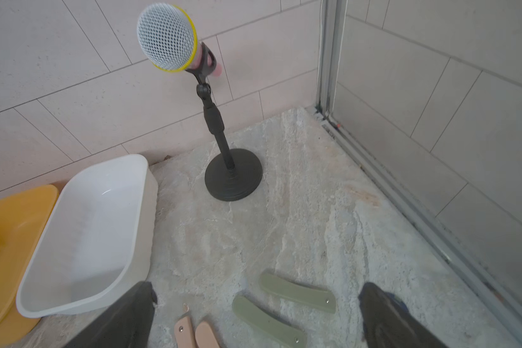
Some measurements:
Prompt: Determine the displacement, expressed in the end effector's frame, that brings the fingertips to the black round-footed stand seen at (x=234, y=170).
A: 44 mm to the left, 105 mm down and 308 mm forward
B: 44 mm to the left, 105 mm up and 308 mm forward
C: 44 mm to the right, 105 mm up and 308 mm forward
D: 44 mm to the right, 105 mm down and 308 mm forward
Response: A

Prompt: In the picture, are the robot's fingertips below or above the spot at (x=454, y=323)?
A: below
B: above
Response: B

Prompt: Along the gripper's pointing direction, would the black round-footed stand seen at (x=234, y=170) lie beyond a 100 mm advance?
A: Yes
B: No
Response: A

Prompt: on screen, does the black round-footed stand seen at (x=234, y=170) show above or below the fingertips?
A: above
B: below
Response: A

